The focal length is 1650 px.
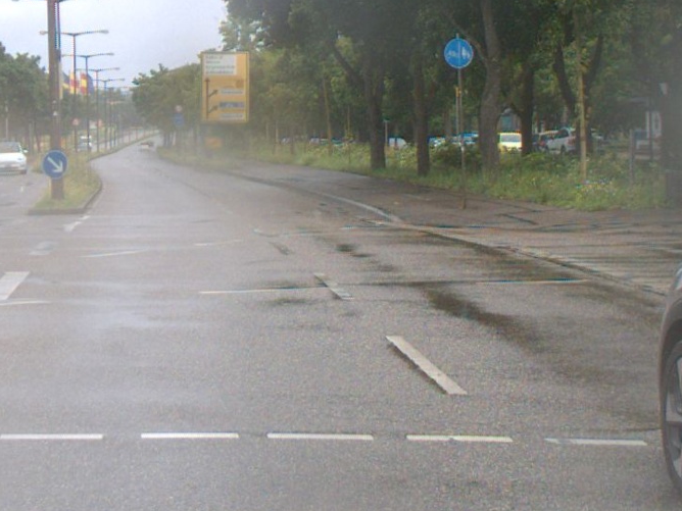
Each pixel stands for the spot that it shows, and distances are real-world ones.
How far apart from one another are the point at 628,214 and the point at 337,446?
75.9 feet

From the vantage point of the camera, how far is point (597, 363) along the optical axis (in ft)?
37.2

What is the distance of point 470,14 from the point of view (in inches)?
1997

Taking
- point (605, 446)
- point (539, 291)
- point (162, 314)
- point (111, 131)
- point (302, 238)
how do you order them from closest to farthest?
point (605, 446), point (162, 314), point (539, 291), point (302, 238), point (111, 131)

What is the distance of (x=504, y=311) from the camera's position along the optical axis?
1441 cm

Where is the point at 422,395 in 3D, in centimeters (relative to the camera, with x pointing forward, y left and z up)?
(989, -47, -78)

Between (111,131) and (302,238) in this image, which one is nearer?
(302,238)

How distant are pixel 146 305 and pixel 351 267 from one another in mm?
4132

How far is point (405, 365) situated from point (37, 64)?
2584cm

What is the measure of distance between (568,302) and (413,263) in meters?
4.77

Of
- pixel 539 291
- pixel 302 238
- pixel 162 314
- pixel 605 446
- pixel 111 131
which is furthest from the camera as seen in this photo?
pixel 111 131

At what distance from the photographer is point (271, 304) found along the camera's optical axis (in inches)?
567

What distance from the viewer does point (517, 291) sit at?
52.6 feet

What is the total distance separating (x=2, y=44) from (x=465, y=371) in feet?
86.7

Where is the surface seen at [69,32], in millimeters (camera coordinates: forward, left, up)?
(35613, 5927, 4654)

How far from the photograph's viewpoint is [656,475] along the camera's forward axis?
25.8ft

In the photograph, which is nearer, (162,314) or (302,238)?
(162,314)

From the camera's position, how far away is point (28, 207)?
35.7 metres

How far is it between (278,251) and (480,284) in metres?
5.27

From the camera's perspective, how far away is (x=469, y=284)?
55.1ft

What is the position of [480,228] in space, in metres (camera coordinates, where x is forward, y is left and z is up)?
(28.39, -2.35, 0.44)

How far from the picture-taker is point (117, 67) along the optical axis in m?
36.0
